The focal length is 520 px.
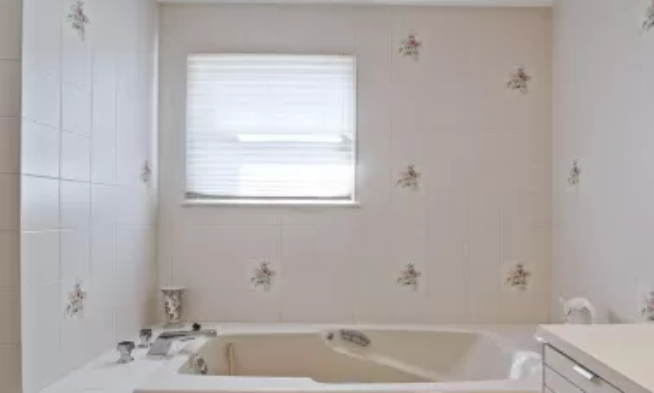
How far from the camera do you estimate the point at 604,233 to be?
2051 millimetres

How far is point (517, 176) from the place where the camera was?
2.61 meters

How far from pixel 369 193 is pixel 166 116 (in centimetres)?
110

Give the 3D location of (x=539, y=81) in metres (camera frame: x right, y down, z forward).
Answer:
(1.09, -0.58, 2.62)

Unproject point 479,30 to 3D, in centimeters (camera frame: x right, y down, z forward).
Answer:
(79, -84, 265)

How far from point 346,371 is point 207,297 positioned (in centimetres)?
80

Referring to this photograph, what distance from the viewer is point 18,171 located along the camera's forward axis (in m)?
1.67

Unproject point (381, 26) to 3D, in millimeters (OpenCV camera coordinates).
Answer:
(286, -856, 2674)

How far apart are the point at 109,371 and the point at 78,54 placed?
1.18 meters

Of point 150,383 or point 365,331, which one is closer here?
point 150,383

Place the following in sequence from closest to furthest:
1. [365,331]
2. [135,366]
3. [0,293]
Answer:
[0,293] < [135,366] < [365,331]

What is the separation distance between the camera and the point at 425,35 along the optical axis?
2.66 metres

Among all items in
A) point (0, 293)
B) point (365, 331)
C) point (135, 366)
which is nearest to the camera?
point (0, 293)

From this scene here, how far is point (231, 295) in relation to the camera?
265cm

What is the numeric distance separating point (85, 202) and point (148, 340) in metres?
0.68

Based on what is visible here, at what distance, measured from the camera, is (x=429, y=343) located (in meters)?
2.42

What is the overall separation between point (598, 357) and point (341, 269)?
160cm

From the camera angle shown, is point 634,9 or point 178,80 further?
point 178,80

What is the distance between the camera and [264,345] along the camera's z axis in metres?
2.40

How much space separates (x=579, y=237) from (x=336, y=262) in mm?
1153

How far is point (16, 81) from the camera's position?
1693 mm

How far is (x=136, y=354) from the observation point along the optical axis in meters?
2.16

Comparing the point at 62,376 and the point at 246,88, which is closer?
the point at 62,376
